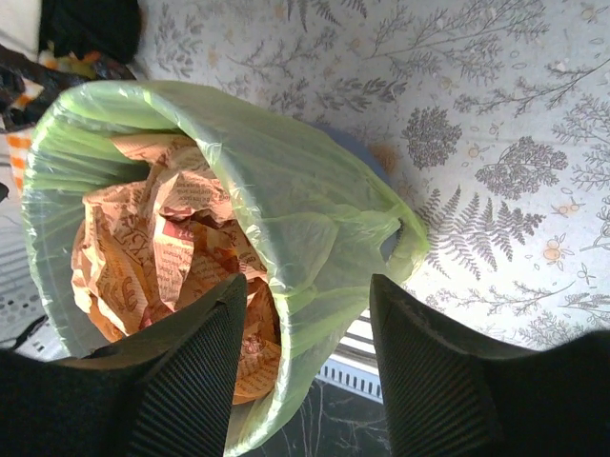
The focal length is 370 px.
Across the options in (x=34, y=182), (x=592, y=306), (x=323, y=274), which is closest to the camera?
(x=323, y=274)

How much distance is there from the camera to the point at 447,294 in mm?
410

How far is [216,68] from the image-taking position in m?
0.493

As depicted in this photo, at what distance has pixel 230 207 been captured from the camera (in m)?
0.208

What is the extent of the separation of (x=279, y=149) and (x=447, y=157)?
241 millimetres

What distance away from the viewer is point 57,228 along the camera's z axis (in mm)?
291

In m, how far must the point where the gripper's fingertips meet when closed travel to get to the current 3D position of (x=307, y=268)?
0.028

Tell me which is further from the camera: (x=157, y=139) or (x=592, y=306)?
(x=592, y=306)

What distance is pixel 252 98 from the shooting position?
1.565ft

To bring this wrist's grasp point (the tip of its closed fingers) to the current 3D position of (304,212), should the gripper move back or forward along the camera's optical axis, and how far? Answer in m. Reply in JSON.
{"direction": "forward", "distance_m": 0.036}

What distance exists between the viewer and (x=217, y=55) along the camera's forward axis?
1.597 ft

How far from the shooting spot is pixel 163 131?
26.7 centimetres

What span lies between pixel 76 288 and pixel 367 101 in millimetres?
329

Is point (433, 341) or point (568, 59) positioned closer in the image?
point (433, 341)

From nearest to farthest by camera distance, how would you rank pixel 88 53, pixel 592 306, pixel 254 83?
pixel 592 306
pixel 254 83
pixel 88 53

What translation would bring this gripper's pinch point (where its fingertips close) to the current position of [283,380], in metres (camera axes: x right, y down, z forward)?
(-0.011, 0.054, 0.032)

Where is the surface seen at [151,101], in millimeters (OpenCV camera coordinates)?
(-77, -66, 183)

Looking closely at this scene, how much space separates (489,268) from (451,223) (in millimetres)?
60

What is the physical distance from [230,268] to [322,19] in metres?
0.309

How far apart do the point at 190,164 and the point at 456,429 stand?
196 millimetres

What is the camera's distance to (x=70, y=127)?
0.238m

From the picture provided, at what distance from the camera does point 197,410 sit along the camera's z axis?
3.39 inches

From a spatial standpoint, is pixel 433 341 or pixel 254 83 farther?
pixel 254 83

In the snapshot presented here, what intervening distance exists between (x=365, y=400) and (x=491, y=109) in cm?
38.7

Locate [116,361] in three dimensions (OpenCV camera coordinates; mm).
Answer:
(-33, 22, 64)

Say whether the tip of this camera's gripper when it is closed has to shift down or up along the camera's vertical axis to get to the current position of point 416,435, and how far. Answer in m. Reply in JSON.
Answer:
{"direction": "down", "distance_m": 0.027}

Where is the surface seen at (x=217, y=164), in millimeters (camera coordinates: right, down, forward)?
(-40, -32, 168)
